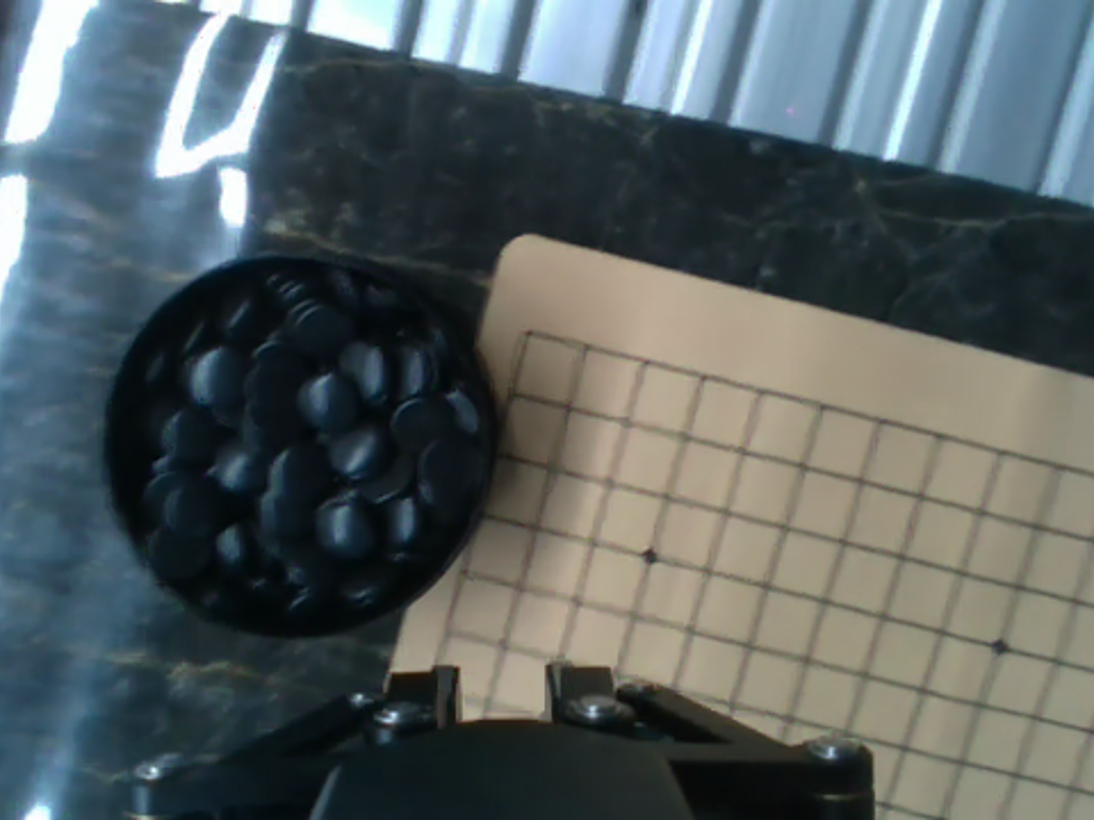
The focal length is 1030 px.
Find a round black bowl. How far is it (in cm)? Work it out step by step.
Pixel: (229, 397)
Edges: (108, 416), (488, 480)
Span in the image = sqrt((488 - 108)**2 + (480 - 416)**2) = 385 px
Physical span ~ 12.8 cm
Depth = focal length * physical span / span in the image = 1030 * 12.8 / 385 = 34.2 cm
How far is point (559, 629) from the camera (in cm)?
39.6
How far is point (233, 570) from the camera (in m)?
0.35
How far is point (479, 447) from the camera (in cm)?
34.3
